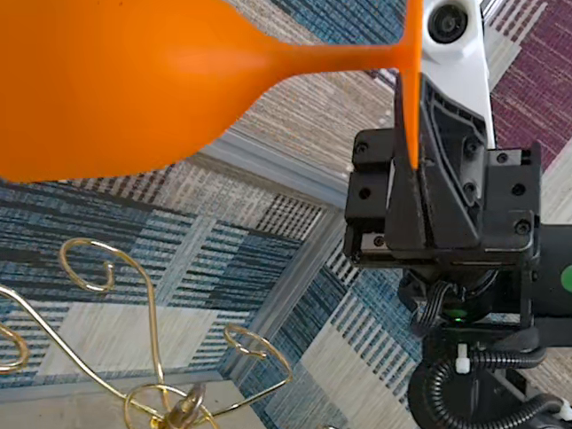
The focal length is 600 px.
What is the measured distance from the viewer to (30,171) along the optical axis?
247mm

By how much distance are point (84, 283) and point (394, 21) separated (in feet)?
1.565

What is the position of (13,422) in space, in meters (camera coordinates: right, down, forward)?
(-0.301, 0.221, 0.676)

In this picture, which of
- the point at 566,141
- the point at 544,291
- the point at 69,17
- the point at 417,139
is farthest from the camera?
the point at 566,141

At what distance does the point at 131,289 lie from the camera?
79.0 centimetres

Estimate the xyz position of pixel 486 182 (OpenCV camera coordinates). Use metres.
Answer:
(0.101, -0.014, 0.297)

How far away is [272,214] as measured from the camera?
0.878 meters

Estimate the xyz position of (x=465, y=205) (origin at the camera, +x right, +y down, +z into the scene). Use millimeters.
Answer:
(84, -3, 277)

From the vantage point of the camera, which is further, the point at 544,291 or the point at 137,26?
the point at 544,291

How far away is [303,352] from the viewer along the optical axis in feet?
3.205

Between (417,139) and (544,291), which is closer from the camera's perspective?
(417,139)

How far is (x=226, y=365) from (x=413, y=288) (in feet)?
2.379

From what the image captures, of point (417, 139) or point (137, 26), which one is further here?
point (417, 139)

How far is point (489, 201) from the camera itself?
29.8cm

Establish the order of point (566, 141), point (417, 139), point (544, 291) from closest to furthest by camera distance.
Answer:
point (417, 139) < point (544, 291) < point (566, 141)

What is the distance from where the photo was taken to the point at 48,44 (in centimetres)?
21.8

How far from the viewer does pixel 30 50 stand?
0.718 feet

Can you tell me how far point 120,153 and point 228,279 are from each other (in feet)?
2.225

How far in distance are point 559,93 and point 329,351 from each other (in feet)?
1.602

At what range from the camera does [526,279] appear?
0.342 metres

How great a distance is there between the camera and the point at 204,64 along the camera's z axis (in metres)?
0.225

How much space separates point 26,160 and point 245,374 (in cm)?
84.7

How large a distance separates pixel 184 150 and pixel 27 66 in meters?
0.058
